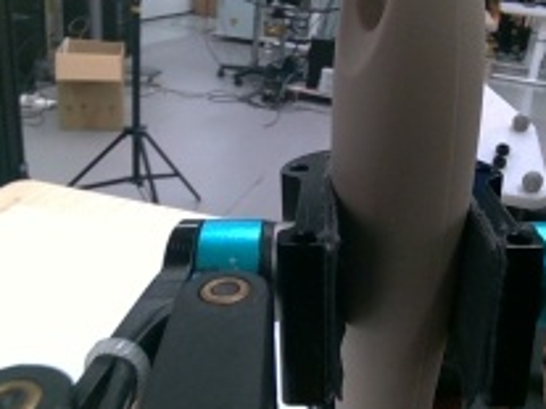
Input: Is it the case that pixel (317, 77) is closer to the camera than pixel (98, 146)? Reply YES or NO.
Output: NO
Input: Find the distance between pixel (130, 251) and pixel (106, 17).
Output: 3.32 meters
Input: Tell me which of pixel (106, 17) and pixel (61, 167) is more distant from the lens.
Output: pixel (106, 17)
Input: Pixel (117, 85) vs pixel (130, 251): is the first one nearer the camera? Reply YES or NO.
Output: NO
